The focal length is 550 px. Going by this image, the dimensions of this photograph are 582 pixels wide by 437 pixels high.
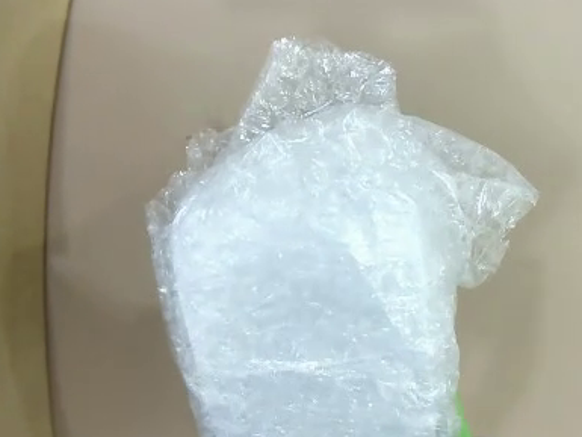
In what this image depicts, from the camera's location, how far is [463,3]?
0.525ft

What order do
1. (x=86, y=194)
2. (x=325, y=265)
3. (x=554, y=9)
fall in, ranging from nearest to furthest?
(x=325, y=265)
(x=554, y=9)
(x=86, y=194)

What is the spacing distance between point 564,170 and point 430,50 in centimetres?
6.2

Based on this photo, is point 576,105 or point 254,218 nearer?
point 254,218

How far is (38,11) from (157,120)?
5.3 cm

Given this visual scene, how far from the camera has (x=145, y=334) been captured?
0.637 ft

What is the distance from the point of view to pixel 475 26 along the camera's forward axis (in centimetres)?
16.1

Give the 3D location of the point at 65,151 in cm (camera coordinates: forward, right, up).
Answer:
(17.8, -7.8, 2.4)

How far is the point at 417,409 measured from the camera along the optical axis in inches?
3.79

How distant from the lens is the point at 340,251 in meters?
0.09

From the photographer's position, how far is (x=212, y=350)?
0.10m

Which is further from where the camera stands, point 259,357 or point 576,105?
point 576,105

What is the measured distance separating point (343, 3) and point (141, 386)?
0.15 metres

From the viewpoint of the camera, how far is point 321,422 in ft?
0.32

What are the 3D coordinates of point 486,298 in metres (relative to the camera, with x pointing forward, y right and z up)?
(0.184, 0.069, -0.028)

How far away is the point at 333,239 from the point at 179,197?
2.9 cm

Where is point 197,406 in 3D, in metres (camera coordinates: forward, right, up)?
(0.101, -0.019, -0.036)

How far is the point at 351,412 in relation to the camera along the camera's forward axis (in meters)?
0.10

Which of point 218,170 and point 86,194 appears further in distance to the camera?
point 86,194

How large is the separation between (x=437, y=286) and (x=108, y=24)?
136mm

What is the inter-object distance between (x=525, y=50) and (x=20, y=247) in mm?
176

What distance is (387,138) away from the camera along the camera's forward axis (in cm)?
9.3

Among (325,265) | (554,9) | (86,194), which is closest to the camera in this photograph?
(325,265)
